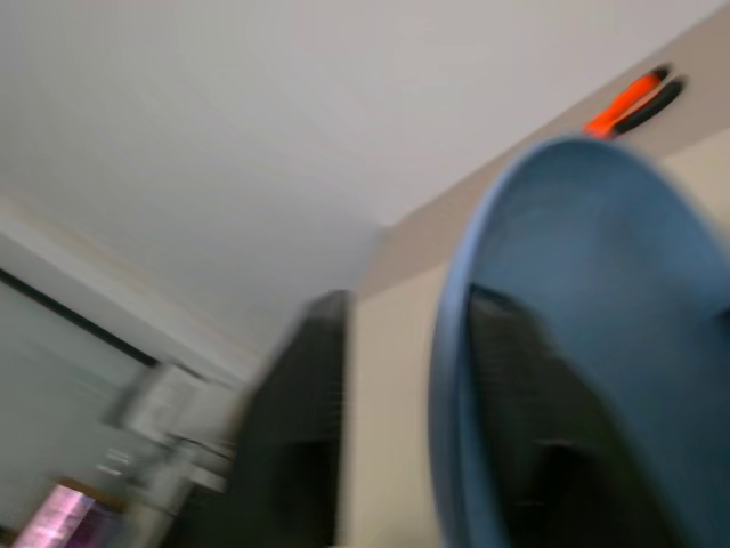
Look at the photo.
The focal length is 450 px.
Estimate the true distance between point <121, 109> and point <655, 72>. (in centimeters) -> 85.6 centimeters
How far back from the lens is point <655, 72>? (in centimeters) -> 45.3 centimeters
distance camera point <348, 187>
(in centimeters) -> 83.4 centimeters
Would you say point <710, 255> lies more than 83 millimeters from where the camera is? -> yes
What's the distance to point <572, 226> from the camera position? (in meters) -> 0.145 meters
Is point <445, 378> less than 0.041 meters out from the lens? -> no
